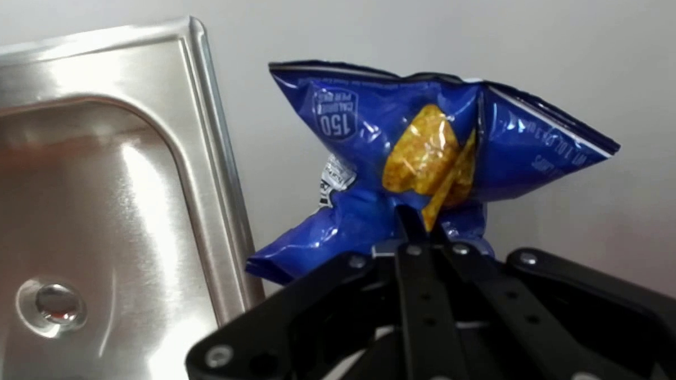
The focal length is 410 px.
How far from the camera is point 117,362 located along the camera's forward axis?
0.401 m

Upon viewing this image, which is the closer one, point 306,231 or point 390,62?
point 306,231

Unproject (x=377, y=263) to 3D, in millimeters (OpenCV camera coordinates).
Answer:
(12, 22, 122)

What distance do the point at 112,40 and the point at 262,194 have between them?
0.119 metres

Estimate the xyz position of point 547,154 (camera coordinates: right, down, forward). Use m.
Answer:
(0.074, -0.012, 0.144)

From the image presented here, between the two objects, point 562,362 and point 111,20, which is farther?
point 111,20

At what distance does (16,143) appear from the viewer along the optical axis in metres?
0.321

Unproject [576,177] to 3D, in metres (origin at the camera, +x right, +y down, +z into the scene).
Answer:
(0.143, -0.007, 0.245)

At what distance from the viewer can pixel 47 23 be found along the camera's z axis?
22.7cm

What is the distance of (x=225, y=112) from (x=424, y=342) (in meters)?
0.195

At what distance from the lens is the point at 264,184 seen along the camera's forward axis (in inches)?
9.92

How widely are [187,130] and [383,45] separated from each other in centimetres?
12.2

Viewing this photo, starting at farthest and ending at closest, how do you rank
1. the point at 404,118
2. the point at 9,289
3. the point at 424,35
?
the point at 9,289
the point at 424,35
the point at 404,118

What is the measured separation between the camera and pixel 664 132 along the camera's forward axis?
0.236 m

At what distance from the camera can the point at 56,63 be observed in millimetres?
228

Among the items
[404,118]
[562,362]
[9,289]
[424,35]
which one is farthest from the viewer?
[9,289]

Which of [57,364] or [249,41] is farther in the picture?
[57,364]

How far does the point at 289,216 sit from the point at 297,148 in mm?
43

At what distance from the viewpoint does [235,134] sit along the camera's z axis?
0.243 m

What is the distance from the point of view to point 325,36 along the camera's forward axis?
22.6 centimetres

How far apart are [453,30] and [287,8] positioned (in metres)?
0.091

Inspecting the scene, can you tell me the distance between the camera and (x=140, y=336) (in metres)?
0.391
